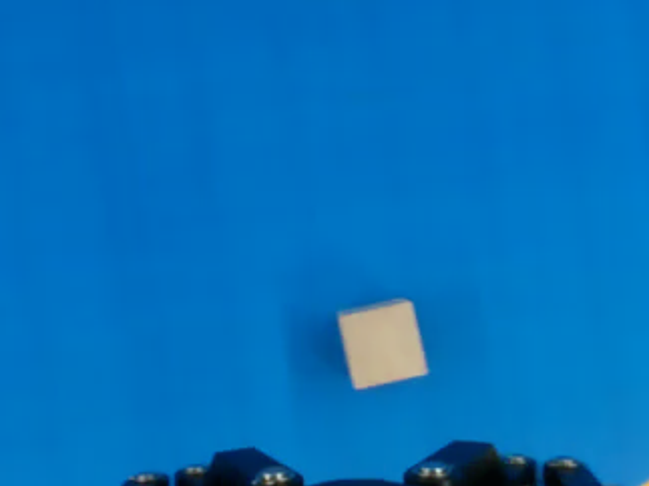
[INFO] the spot at pixel [157, 458] z-depth (inches): 16
[INFO] the spot at pixel [567, 17] depth (from camera) (inches): 16
[INFO] sensor-to-spot at pixel [364, 5] distance (inches): 16
[INFO] depth reading for the spot at pixel [457, 374] (inches): 16
[INFO] the spot at pixel [613, 157] observed depth (inches): 16
[INFO] distance from camera to the spot at pixel [531, 237] (inches): 16
[INFO] the spot at pixel [43, 410] depth estimate (inches): 16
